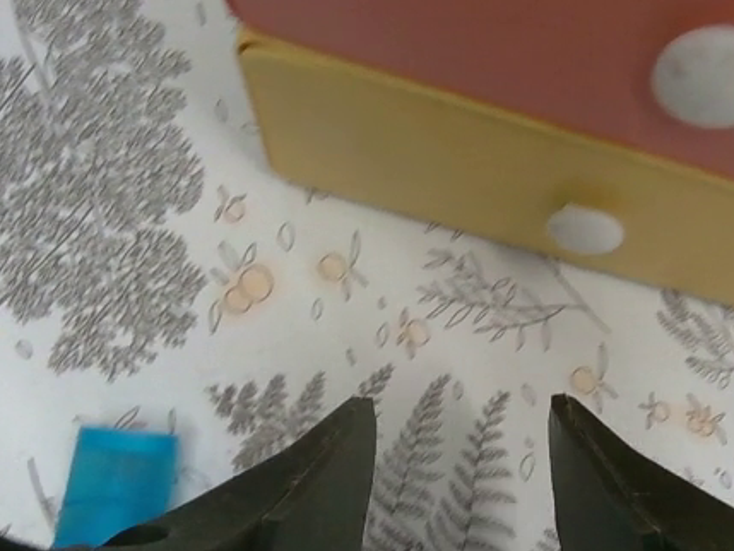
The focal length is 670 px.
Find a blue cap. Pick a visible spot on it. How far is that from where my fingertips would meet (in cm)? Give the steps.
Where the fingertips would meet: pixel (459, 412), depth: about 14.9 cm
Blue cap: pixel (120, 481), depth: about 17.6 cm
Forward = object depth - fingertip depth = 17.6 - 14.9 = 2.7 cm
Right of the fingertips: about -9.0 cm
Down from the fingertips: about 2.2 cm
Straight-line distance = sqrt(forward^2 + right^2 + down^2) = sqrt(2.7^2 + (-9.0)^2 + 2.2^2) = 9.7 cm
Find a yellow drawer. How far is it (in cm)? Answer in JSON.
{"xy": [360, 134], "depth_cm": 17.3}
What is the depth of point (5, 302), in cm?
19.4
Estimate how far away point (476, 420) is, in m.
0.21
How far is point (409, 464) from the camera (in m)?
0.20
